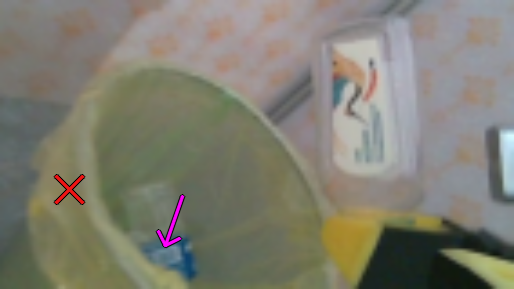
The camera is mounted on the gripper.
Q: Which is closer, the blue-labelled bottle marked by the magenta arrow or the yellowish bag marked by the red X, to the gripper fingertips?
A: The yellowish bag.
